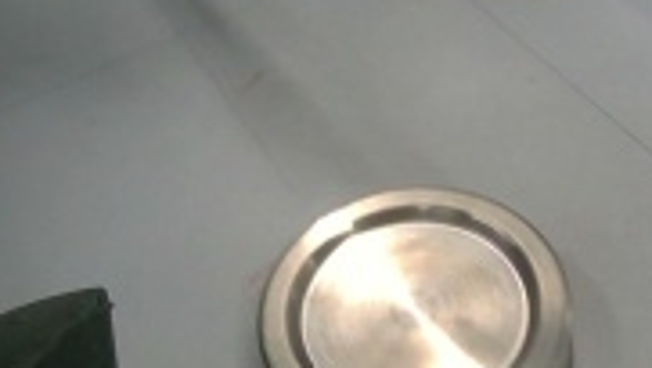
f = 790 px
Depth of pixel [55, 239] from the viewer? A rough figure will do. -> 23 cm.
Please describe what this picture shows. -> A shiny, circular metal object rests on a pale grey surface marked with faint lines, and part of a dark green object is visible in the lower left corner.
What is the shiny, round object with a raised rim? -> It appears to be a round metal lid or shallow dish.
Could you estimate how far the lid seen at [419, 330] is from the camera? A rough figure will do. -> 17 cm.
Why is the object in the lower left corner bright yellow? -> It is dark green, not bright yellow.
